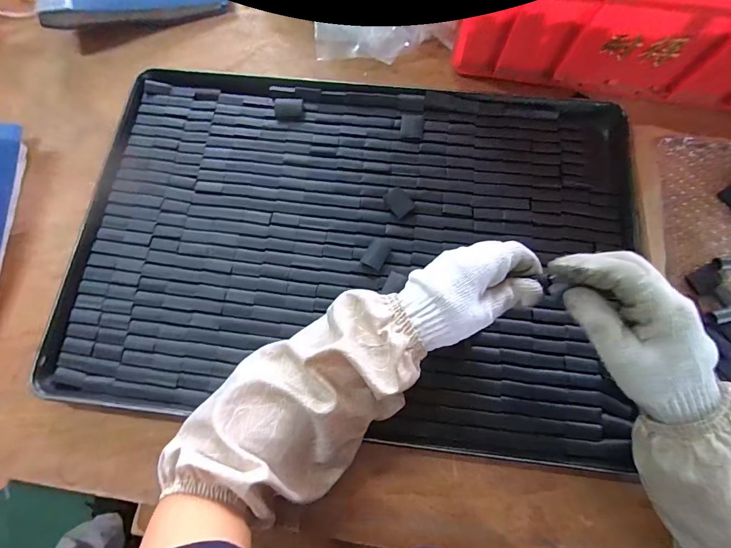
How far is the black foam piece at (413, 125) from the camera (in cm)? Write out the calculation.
Opposite edges: (412, 114), (412, 140)
True size: about 3.1 cm
Apparent size = 140 - 114 = 26 px
Focal length: about 360 px
Distance from the camera = focal length * true size / apparent size = 360 * 3.1 / 26 = 42.9 cm
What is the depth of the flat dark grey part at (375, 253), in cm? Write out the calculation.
Opposite edges: (384, 240), (368, 268)
True size: about 3.5 cm
Apparent size = sqrt((384 - 368)^2 + (268 - 240)^2) = 32 px
Distance from the camera = focal length * true size / apparent size = 360 * 3.5 / 32 = 39.4 cm
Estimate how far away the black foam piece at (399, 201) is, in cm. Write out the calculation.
Opposite edges: (388, 190), (410, 213)
True size: about 3.6 cm
Apparent size = sqrt((410 - 388)^2 + (213 - 190)^2) = 32 px
Distance from the camera = focal length * true size / apparent size = 360 * 3.6 / 32 = 40.5 cm
